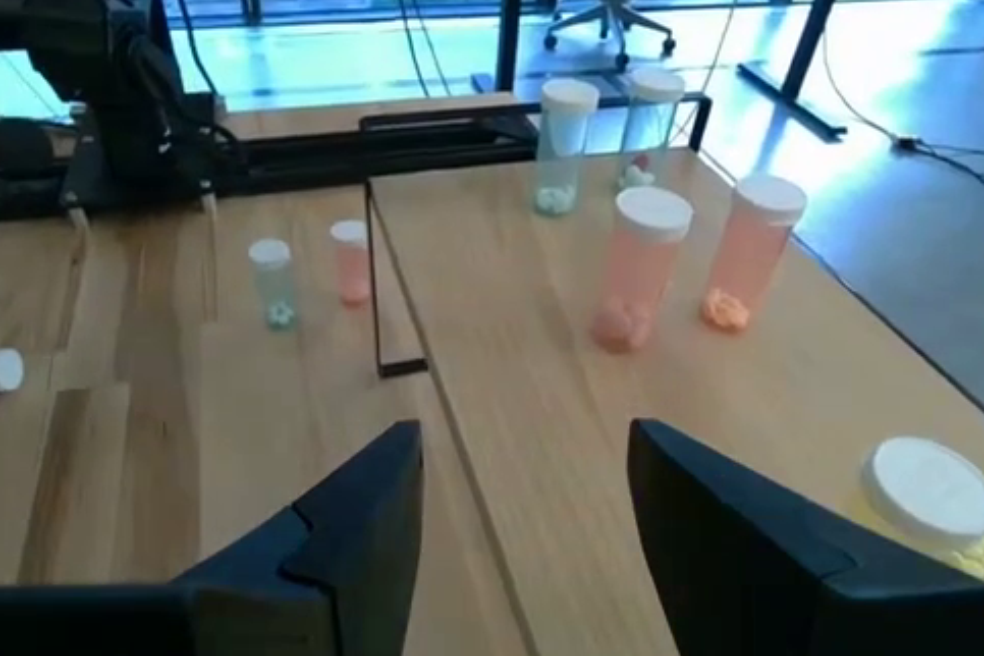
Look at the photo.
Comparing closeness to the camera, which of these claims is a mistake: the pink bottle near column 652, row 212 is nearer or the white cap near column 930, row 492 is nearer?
the pink bottle is nearer

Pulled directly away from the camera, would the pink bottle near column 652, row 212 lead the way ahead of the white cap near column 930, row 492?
yes

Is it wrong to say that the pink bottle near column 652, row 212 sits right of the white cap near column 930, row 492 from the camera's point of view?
yes

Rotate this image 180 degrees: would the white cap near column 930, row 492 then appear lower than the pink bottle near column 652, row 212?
no

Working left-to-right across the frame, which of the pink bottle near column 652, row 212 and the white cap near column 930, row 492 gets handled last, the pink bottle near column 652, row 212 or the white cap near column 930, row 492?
the white cap

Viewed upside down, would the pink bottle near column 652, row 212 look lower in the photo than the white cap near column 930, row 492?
yes

